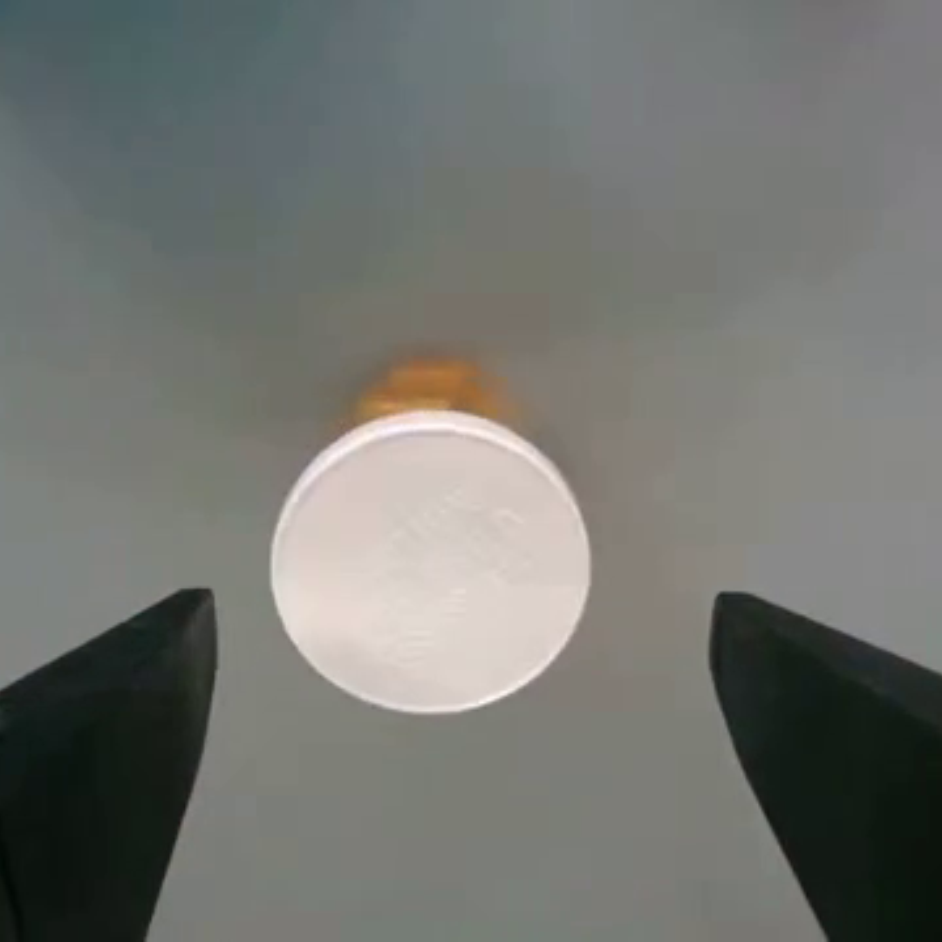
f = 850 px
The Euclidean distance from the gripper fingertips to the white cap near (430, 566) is 9 mm.
